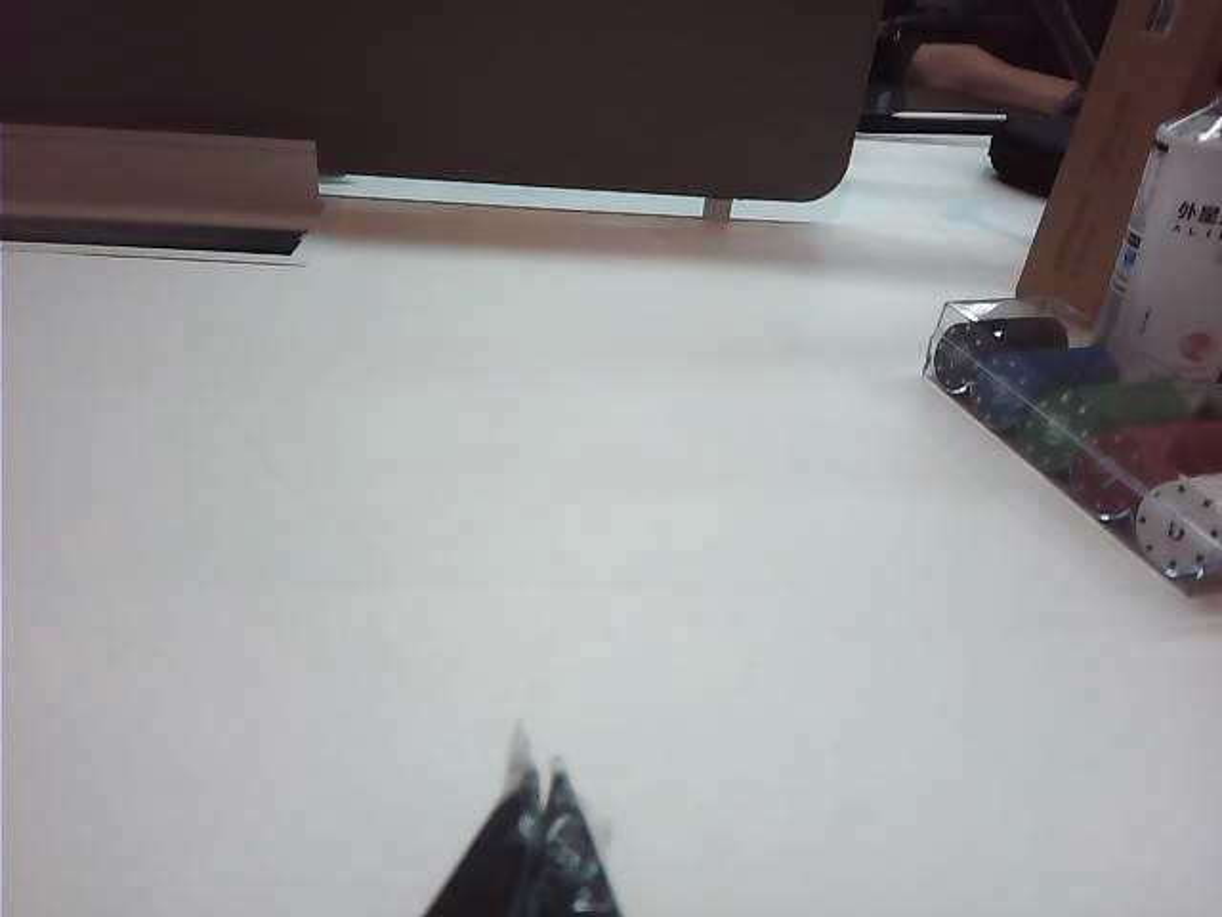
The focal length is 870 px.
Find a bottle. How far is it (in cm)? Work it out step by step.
Position in the image: (1182, 237)
Edge pixels: (1159, 127), (1159, 377)
Size in the image = 377 − 127 = 250 px
Physical size ≈ 12.7 cm
Depth = focal length × physical size / size in the image = 870 × 12.7 / 250 = 44.2 cm
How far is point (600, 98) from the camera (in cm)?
67.9
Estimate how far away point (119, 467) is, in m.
0.38
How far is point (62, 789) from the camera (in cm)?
24.9
